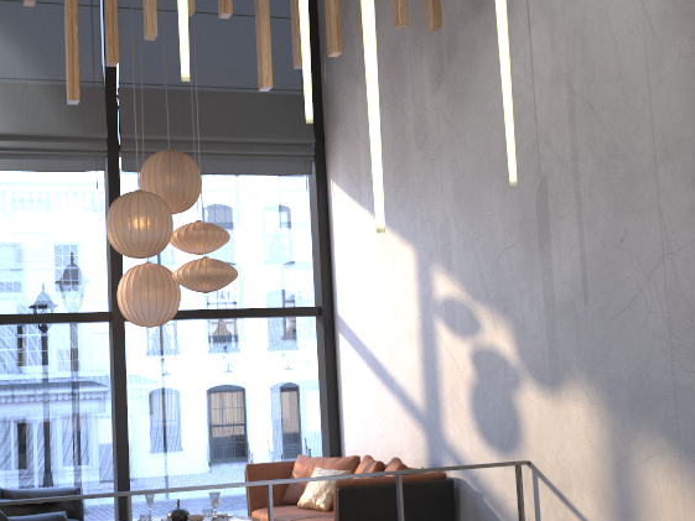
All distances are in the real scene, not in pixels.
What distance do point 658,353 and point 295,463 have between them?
4308 mm

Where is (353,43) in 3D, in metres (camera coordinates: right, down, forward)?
(0.05, -1.78, 9.03)

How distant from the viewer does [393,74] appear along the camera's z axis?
27.2 feet

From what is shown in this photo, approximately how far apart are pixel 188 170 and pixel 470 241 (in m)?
2.19

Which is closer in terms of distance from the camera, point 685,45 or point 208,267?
point 685,45

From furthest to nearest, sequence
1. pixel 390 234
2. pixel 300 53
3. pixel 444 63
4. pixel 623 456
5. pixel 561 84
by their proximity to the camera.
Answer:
pixel 390 234 → pixel 444 63 → pixel 300 53 → pixel 561 84 → pixel 623 456

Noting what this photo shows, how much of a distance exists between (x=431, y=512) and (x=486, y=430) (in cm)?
71

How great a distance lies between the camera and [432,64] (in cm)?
766

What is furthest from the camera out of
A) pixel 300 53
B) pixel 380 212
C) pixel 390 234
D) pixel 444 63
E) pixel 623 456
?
pixel 390 234

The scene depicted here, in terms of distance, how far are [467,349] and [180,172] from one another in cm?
245

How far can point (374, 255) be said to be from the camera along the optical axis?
28.4 ft

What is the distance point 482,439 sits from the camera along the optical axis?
7.03m

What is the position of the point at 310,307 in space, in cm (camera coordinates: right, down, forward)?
(-32, 41, 951)

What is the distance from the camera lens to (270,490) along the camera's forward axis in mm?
5911

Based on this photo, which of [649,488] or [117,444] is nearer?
[649,488]

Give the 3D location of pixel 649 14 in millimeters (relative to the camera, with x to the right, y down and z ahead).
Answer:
(1463, -1195, 5414)

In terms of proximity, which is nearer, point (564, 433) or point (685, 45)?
point (685, 45)

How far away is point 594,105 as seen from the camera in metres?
5.86

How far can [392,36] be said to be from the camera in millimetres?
8301

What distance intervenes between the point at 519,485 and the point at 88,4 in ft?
17.7

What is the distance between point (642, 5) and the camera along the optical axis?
5470 mm

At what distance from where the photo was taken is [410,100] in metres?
8.01

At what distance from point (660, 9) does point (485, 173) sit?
1.87m
